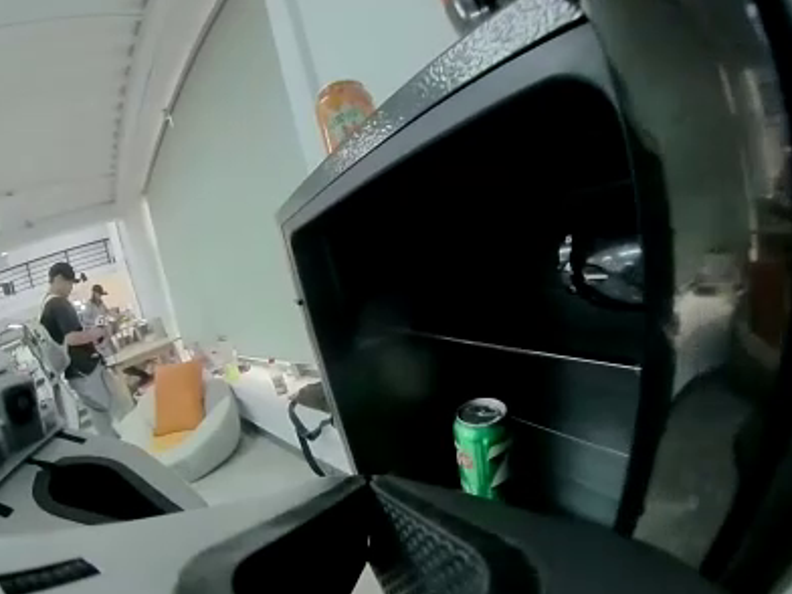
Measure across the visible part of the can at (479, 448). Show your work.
Actual size ≈ 5.4 cm
Edge pixels: (455, 448), (506, 448)
Size in pixels = 506 − 455 = 51 px
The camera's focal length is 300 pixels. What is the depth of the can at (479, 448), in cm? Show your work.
Depth = focal length × actual size / size in pixels = 300 × 5.4 / 51 = 31.8 cm
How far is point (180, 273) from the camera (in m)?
2.465
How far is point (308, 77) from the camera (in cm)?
67.9
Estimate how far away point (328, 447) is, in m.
1.305
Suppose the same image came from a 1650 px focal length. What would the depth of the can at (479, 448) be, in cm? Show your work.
Depth = focal length × actual size / size in pixels = 1650 × 5.4 / 51 = 174.7 cm
